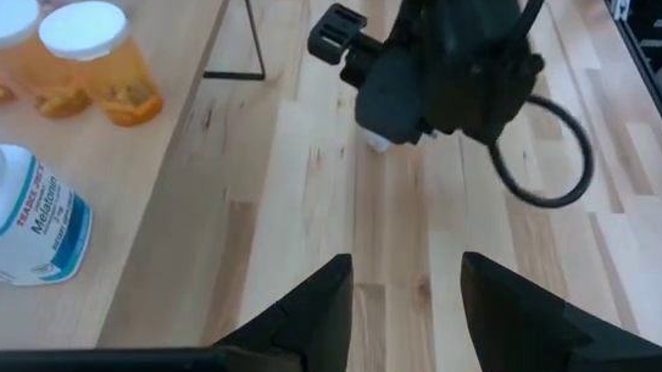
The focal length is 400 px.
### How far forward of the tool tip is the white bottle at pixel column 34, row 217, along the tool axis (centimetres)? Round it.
7

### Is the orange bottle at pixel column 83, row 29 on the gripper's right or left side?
left

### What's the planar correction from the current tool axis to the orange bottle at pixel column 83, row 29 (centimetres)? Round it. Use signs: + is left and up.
(18, 7)

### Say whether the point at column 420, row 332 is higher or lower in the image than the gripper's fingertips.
lower

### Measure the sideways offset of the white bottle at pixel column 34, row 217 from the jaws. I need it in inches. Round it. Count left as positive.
7

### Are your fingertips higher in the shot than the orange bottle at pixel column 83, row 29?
no

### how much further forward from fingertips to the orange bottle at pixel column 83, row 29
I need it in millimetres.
147

